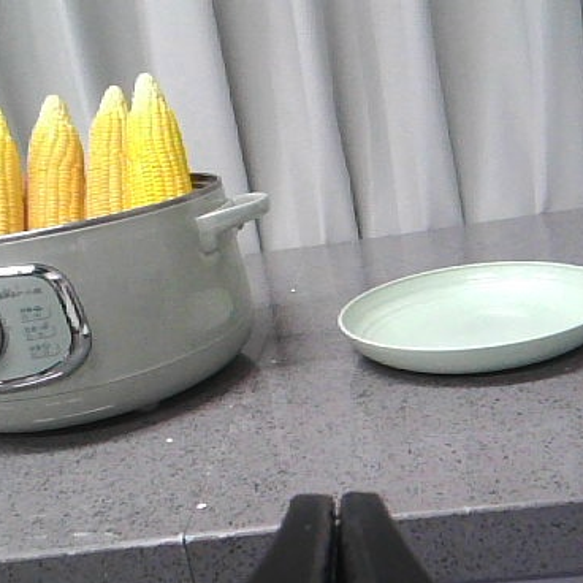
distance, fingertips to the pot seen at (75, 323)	38.5 cm.
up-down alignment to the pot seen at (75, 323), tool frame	8.0 cm down.
